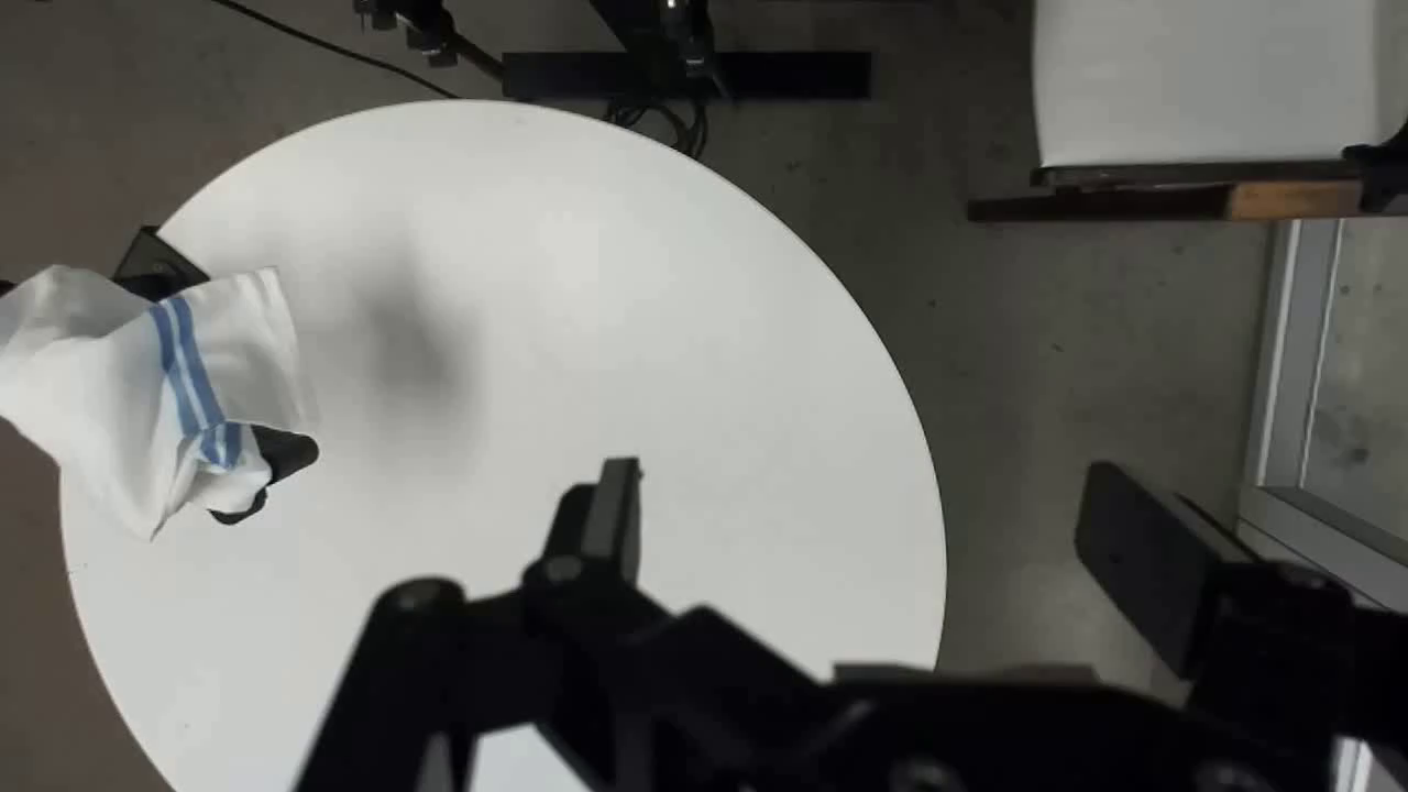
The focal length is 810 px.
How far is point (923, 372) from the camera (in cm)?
142.0
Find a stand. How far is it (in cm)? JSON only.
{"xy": [287, 451], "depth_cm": 57.5}
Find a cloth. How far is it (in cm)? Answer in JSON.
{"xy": [111, 397], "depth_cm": 51.9}
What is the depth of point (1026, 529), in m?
1.454
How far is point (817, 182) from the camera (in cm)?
137.8
